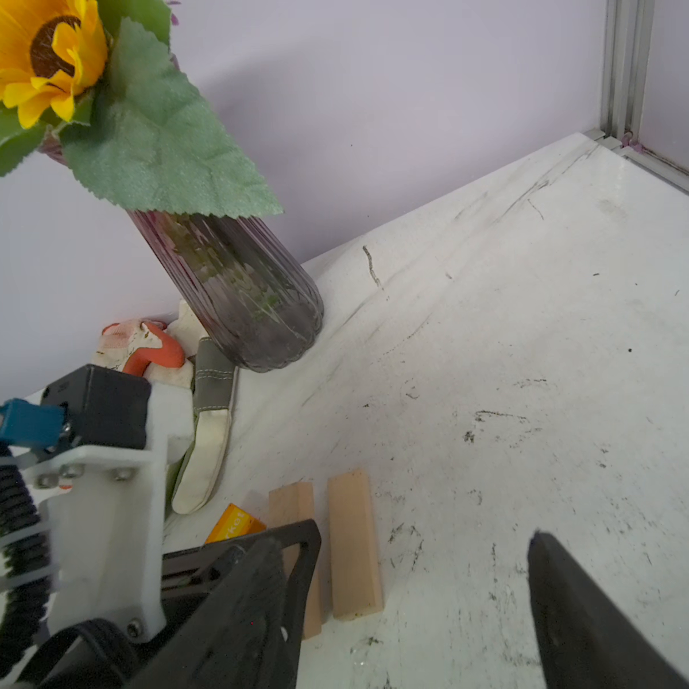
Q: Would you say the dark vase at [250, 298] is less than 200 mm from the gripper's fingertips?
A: No
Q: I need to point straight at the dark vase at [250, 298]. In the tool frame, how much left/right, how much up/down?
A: 117 mm left and 30 mm down
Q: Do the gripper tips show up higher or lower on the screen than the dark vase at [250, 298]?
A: Lower
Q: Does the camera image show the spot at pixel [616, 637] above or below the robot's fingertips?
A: Below
